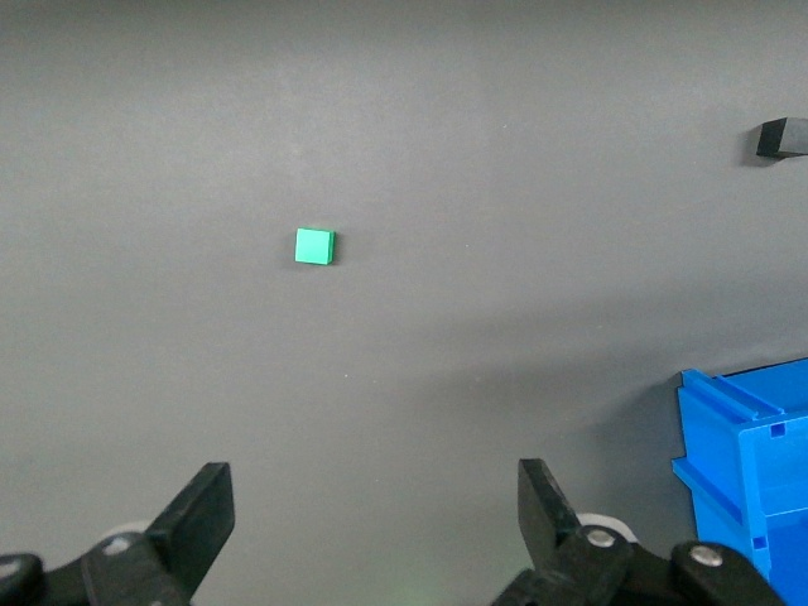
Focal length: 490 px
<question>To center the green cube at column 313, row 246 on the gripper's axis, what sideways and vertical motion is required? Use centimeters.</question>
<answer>Move 9.3 cm left and 9.7 cm up.</answer>
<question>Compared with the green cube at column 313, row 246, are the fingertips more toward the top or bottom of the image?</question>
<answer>The fingertips are nearer the bottom of the image than the green cube at column 313, row 246.</answer>
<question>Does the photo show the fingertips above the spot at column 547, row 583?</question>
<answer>Yes.</answer>
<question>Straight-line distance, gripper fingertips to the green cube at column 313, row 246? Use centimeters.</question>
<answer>I'd put it at 40.3 cm.</answer>
